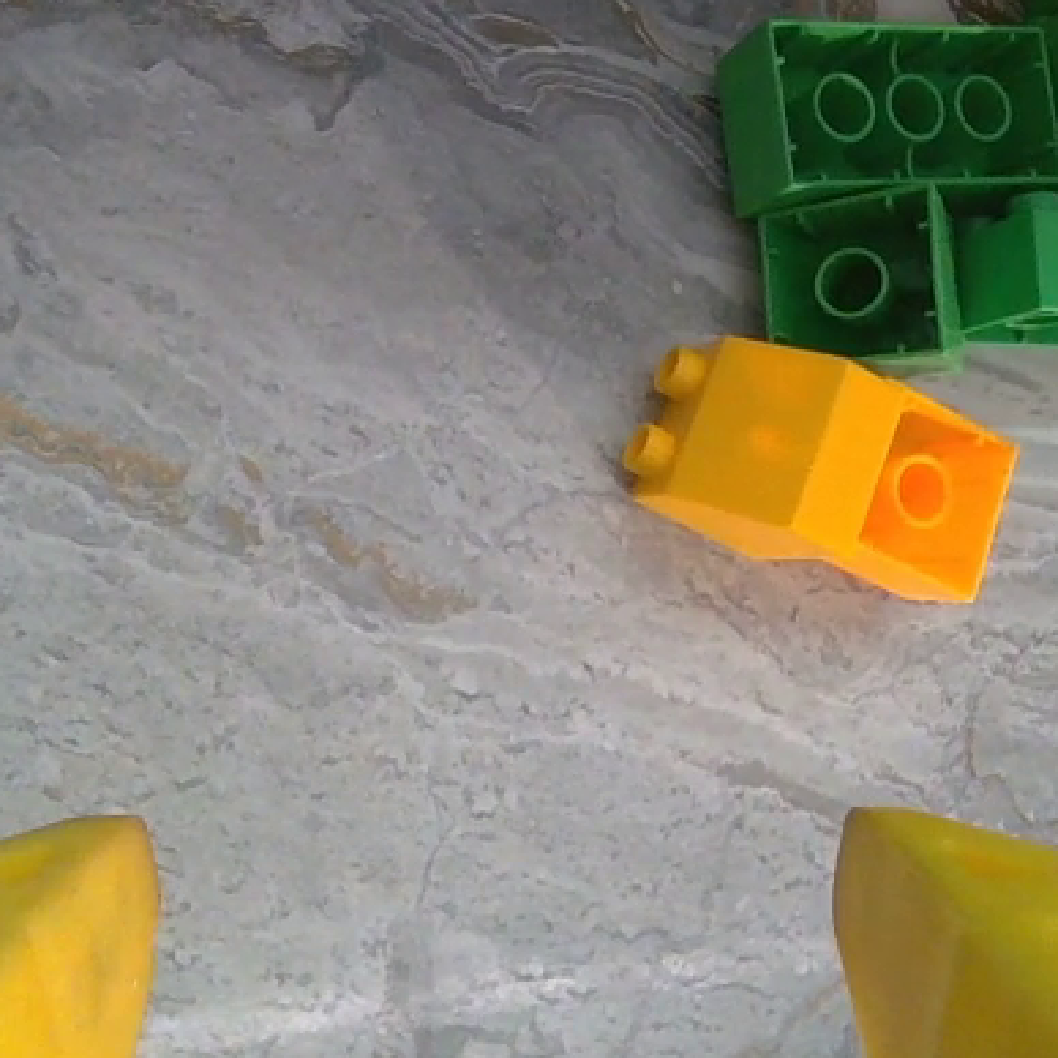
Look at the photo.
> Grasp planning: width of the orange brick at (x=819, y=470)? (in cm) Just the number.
3.4
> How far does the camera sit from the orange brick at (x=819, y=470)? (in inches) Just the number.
7.0
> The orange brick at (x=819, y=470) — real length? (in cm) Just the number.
6.7
